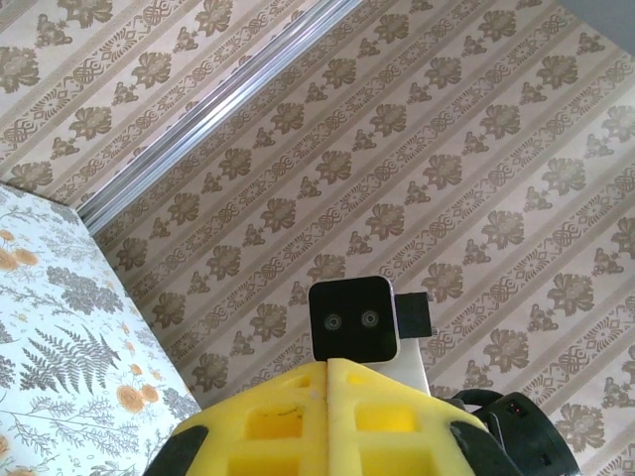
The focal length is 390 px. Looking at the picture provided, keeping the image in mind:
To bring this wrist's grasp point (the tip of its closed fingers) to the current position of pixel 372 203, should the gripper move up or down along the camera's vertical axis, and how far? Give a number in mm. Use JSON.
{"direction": "up", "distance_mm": 96}

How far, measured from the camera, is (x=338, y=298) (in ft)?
0.624

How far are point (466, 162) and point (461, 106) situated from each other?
0.109 m

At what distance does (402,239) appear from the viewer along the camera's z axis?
2.186 ft

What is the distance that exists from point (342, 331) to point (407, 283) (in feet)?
1.587

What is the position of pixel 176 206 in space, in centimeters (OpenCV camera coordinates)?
(-28.5, -6.3, 75.8)

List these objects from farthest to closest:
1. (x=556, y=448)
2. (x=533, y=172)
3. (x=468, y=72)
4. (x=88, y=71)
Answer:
(x=468, y=72)
(x=533, y=172)
(x=88, y=71)
(x=556, y=448)

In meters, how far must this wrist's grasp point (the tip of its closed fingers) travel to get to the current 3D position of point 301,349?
0.583

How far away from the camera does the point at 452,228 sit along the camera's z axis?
65.5cm

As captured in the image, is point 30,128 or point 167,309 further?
point 167,309

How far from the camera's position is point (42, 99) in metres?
0.555

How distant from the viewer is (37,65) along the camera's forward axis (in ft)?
1.701

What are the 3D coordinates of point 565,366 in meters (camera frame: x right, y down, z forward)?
(0.371, 0.194, 0.582)

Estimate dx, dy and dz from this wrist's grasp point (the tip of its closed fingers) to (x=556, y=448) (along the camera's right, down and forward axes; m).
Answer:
(0.125, 0.079, 0.112)

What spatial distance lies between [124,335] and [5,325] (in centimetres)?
17.7

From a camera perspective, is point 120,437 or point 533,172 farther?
point 533,172

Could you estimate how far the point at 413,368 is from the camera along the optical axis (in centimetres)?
17.6

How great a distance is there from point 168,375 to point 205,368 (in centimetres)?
8.6

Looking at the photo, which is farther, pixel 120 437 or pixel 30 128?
pixel 30 128

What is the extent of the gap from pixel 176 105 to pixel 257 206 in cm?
24.7

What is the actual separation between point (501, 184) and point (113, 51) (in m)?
0.651

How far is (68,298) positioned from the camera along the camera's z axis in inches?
20.94

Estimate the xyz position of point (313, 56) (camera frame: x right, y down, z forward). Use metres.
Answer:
(-0.016, -0.369, 0.776)

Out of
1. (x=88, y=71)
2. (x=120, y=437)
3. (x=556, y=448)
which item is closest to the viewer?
(x=556, y=448)

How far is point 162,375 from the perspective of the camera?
0.585 m

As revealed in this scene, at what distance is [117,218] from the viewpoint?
0.777 metres

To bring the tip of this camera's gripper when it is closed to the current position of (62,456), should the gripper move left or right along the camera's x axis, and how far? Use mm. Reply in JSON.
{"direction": "left", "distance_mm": 246}
